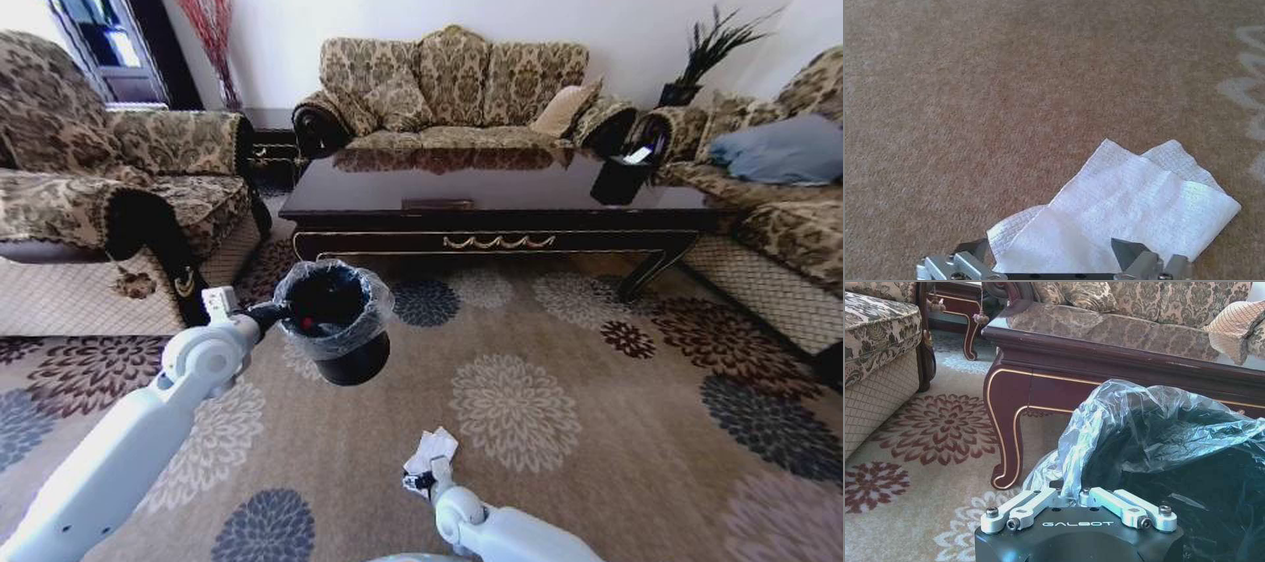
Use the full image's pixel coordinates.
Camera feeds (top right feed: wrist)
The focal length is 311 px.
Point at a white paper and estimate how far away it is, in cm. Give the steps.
Position in the image: (1126, 209)
Edge pixels: (1034, 206), (1241, 206)
Span in the image = 1241 - 1034 = 207 px
Physical span ≈ 15.9 cm
Distance = focal length × physical span / span in the image = 311 × 15.9 / 207 = 23.9 cm
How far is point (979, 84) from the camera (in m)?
0.322
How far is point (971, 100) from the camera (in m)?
0.310
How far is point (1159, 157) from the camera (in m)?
0.268
